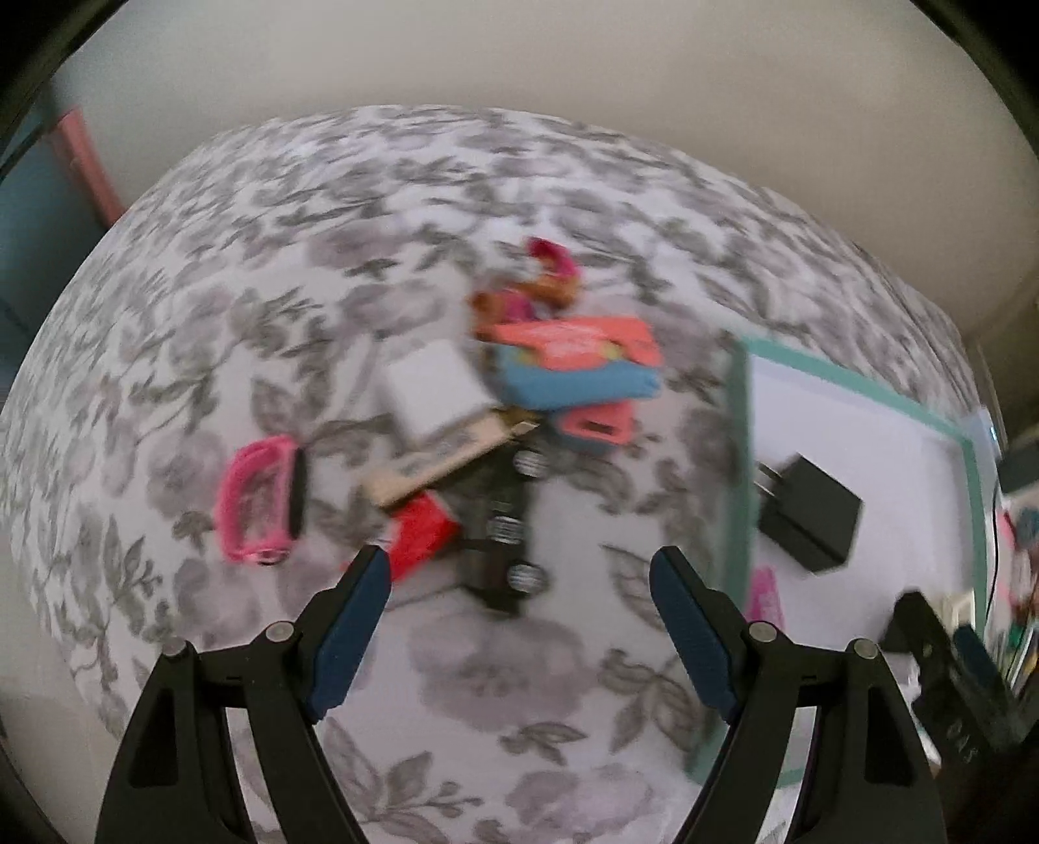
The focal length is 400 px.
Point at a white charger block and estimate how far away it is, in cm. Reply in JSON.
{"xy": [436, 390], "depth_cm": 17.1}
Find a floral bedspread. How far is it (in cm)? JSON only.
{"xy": [325, 260], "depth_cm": 23.2}
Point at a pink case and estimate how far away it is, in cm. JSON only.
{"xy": [260, 507], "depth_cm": 17.1}
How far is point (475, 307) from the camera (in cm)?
20.9
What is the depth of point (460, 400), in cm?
17.0
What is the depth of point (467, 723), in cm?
14.2
